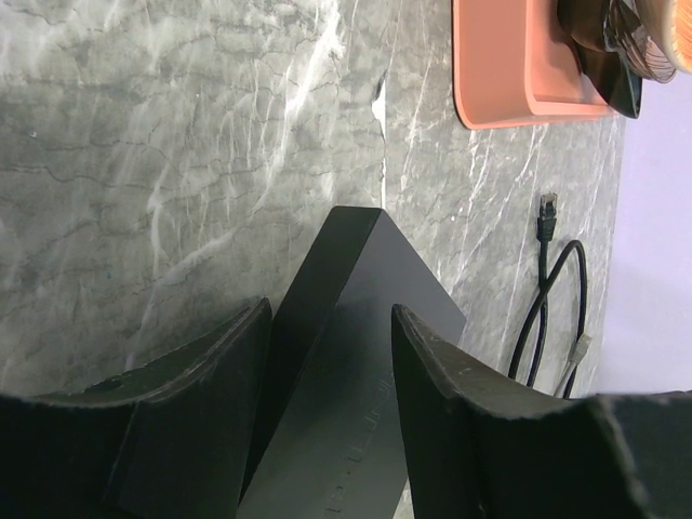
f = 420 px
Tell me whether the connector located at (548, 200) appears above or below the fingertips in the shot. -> above
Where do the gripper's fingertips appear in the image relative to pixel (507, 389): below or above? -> above
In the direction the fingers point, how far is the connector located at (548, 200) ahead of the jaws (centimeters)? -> 19.5 cm
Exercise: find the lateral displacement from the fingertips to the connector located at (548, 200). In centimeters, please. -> 18.0 cm right
